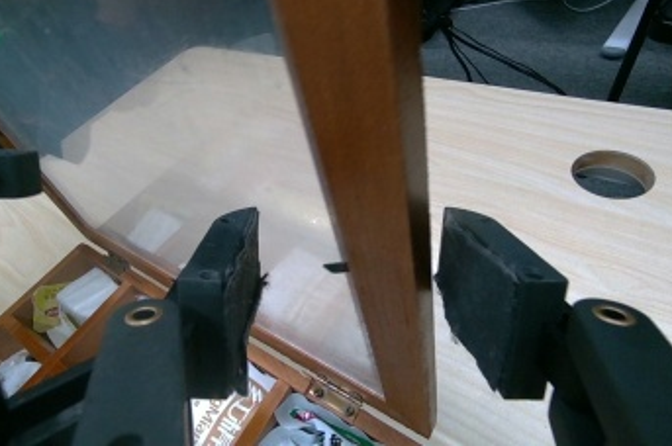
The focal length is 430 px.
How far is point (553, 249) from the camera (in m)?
0.271
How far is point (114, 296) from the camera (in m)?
0.260
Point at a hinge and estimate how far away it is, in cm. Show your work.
Pixel: (339, 401)
Endpoints: (310, 387), (357, 410)
Apparent span = √((357 − 310)² + (410 − 387)²) = 52 px
Physical span ≈ 2.3 cm
Depth = focal length × physical span ÷ apparent span = 430 × 2.3 ÷ 52 = 19.0 cm
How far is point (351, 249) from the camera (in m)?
0.086
